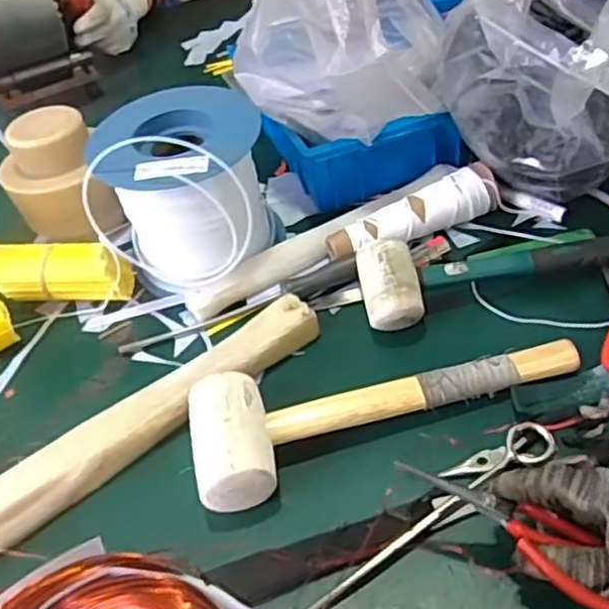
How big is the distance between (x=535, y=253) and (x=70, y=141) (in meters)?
0.45

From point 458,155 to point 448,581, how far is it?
0.43 m

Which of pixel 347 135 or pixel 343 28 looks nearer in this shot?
pixel 343 28

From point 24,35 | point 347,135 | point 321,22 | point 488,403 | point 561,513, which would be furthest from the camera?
point 24,35

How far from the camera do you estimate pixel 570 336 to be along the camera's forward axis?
1.804ft

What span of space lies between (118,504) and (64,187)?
321 millimetres

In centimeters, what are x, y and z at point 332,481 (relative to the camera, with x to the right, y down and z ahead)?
(2.1, 12.4, 50.8)

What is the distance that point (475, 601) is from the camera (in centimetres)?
44.4

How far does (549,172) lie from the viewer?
58.3 centimetres

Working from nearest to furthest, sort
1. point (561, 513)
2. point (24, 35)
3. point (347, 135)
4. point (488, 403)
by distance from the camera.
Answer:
point (561, 513) < point (488, 403) < point (347, 135) < point (24, 35)

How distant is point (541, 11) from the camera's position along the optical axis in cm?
63.5

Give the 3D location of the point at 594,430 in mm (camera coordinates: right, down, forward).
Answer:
(209, 90, 501)

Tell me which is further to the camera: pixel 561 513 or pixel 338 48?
pixel 338 48

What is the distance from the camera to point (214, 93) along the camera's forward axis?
0.62 m

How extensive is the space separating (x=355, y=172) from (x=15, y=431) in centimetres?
37.7

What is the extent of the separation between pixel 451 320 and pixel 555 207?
0.546 feet

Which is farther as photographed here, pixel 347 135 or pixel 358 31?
pixel 347 135

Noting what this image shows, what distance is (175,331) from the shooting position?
636 millimetres

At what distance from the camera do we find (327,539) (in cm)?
47.5

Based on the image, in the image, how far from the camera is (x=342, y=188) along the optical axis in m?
0.70

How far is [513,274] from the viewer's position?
59.5 cm

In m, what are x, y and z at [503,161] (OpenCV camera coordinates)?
(0.178, -0.127, 0.608)

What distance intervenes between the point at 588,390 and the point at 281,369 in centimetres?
24.3
